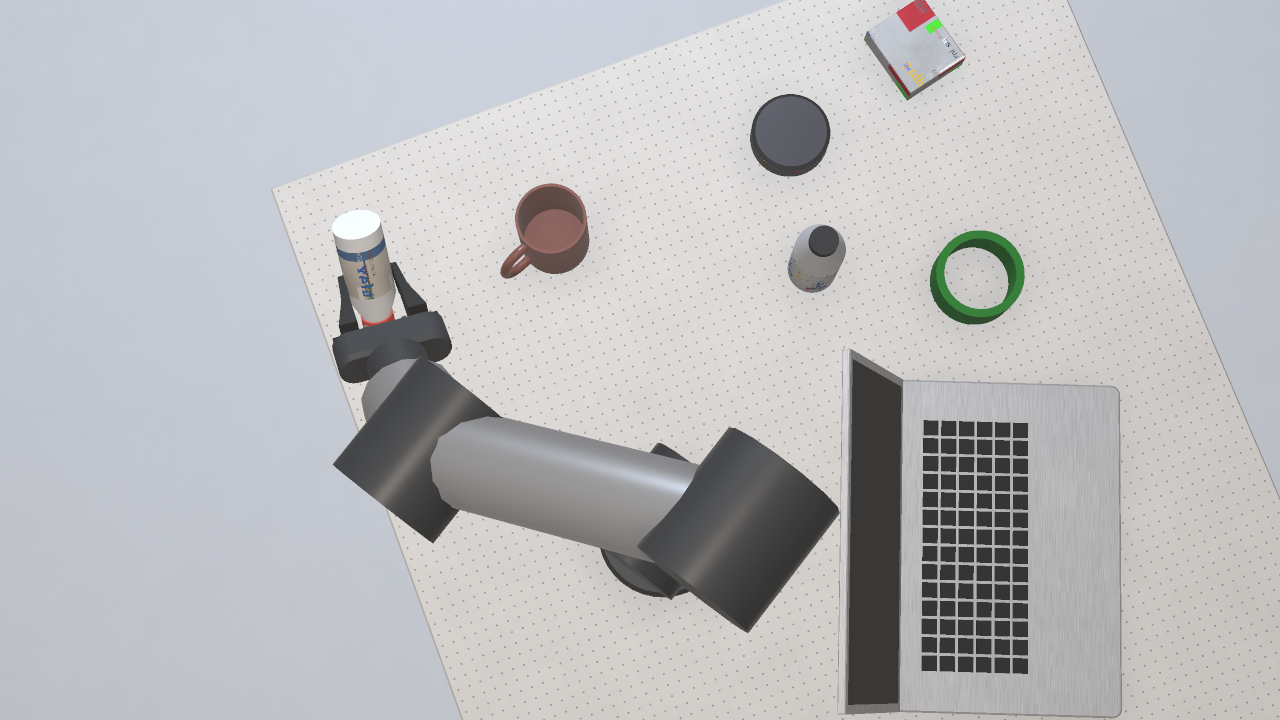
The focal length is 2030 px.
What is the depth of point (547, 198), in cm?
214.0
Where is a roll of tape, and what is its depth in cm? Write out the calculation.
Position in the image: (996, 249)
Edge pixels: (947, 315), (1007, 240)
Size in pixels = √((1007 − 947)² + (315 − 240)²) = 96 px
Physical size ≈ 10.2 cm
Depth = focal length × physical size / size in pixels = 2030 × 10.2 / 96 = 215.7 cm
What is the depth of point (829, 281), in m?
2.142
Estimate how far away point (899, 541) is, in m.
2.121
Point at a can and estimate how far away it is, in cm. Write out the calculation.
Position in the image: (790, 135)
Edge pixels: (790, 94), (790, 176)
Size in pixels = 176 − 94 = 82 px
Physical size ≈ 8.9 cm
Depth = focal length × physical size / size in pixels = 2030 × 8.9 / 82 = 220.3 cm
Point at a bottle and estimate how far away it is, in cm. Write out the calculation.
Position in the image: (365, 265)
Edge pixels: (342, 272), (389, 261)
Size in pixels = √((389 − 342)² + (272 − 261)²) = 48 px
Physical size ≈ 4.3 cm
Depth = focal length × physical size / size in pixels = 2030 × 4.3 / 48 = 181.9 cm
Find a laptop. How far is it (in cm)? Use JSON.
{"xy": [978, 547], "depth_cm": 212.9}
